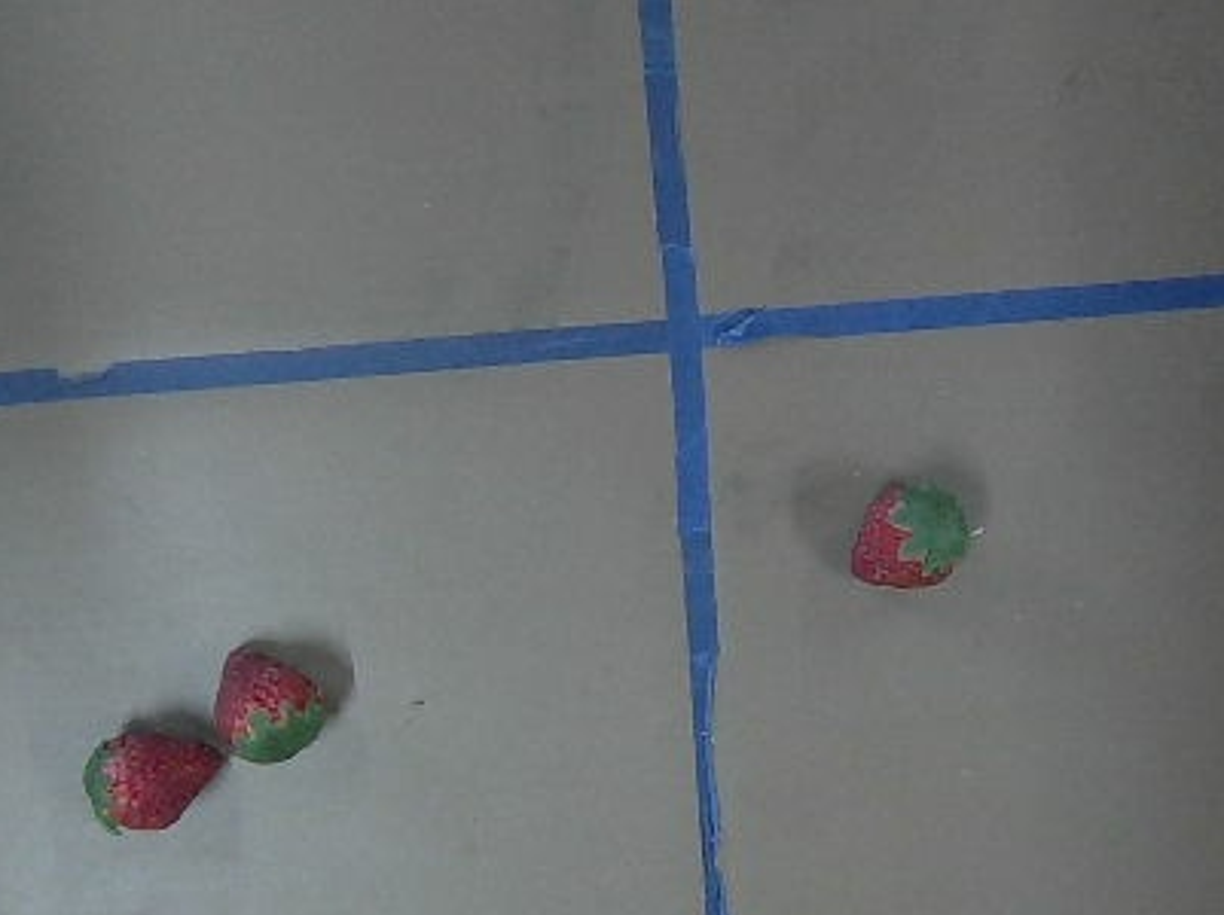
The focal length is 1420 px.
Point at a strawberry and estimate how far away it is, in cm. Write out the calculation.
Position in the image: (141, 776)
Edge pixels: (100, 820), (182, 738)
Apparent size = sqrt((182 - 100)^2 + (820 - 738)^2) = 116 px
True size: about 3.4 cm
Depth = focal length * true size / apparent size = 1420 * 3.4 / 116 = 41.6 cm
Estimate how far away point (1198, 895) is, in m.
0.483
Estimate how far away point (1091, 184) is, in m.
0.435
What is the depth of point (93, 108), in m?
0.412
